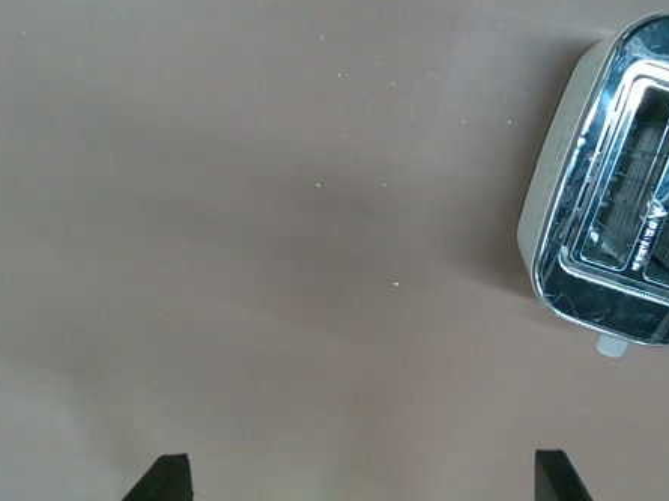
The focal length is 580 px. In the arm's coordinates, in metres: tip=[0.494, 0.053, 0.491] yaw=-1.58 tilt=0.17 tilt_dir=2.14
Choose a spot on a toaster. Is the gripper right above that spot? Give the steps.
Toaster: pixel (665, 220)
Going straight down, the gripper lands at: (449, 213)
Gap right in the image ≈ 0.173 m
Gap up in the image ≈ 0.022 m
Image right, in the arm's axes = (cos(yaw), sin(yaw)) = (cos(-1.58), sin(-1.58)) = (-0.009, -1.000)
Image up, in the arm's axes = (-sin(yaw), cos(yaw)) = (1.000, -0.009)
Move = gap right × image right + gap up × image up = 0.173 × (-0.009, -1.000) + 0.022 × (1.000, -0.009) = (0.020, -0.173) m
Target = tip + move = (0.494, 0.053) + (0.020, -0.173) = (0.514, -0.120) m
Length of the move = √(0.020² + (-0.173)²) = 0.174 m
Lined up (within 0.02 m)? 0.174 ≥ 0.02, so no
